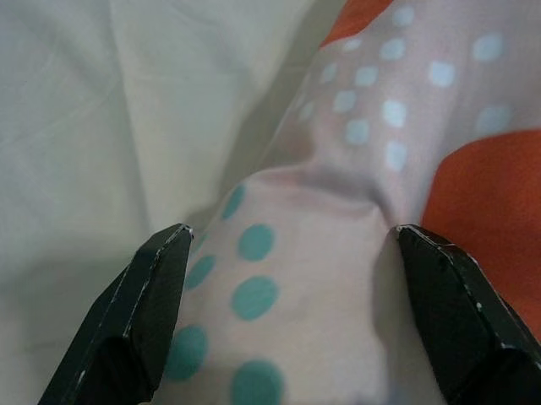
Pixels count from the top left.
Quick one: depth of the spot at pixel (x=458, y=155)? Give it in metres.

0.108 m

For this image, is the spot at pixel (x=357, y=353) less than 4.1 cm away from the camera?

No

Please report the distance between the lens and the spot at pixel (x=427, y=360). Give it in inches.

3.5 in

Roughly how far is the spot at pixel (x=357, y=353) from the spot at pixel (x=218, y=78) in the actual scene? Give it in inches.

8.8 in

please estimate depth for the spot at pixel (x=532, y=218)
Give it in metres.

0.088 m

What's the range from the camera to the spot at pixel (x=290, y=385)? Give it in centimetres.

7.4 cm

